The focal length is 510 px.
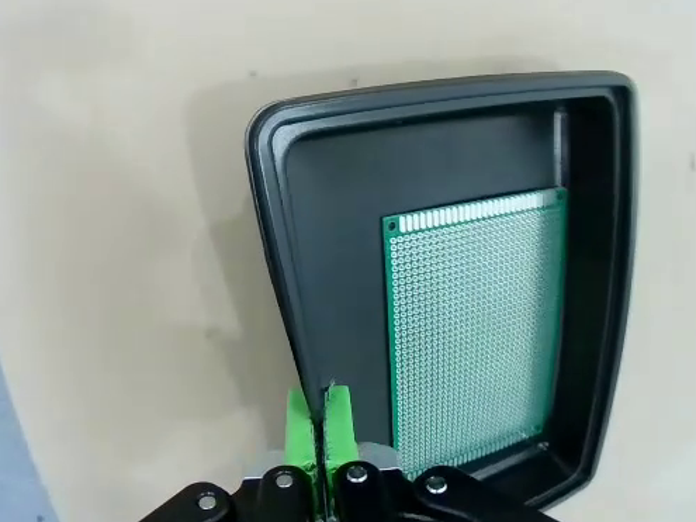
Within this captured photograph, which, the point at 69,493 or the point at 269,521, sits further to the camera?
the point at 69,493

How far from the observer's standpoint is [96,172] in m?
0.135

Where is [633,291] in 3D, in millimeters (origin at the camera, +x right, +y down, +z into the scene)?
(140, 15, 223)

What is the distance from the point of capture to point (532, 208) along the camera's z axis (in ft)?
0.554

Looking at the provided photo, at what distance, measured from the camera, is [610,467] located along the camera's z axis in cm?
26.1

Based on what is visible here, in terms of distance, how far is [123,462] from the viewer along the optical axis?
0.160 metres

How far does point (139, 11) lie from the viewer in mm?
127

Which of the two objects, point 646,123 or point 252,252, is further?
point 646,123

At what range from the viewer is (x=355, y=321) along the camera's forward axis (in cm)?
15.9

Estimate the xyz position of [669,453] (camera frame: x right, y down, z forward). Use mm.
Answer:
(226, 133, 288)

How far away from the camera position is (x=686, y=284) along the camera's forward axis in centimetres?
24.0

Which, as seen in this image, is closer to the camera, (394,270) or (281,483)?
(281,483)

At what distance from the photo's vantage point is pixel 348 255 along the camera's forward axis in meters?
0.152

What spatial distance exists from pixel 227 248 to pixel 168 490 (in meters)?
0.096

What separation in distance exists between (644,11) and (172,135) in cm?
20.8

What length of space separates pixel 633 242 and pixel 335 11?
0.421ft

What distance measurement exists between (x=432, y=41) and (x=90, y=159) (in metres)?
0.115

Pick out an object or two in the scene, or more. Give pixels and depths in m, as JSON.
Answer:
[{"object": "flat green BCB", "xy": [474, 324], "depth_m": 0.174}]
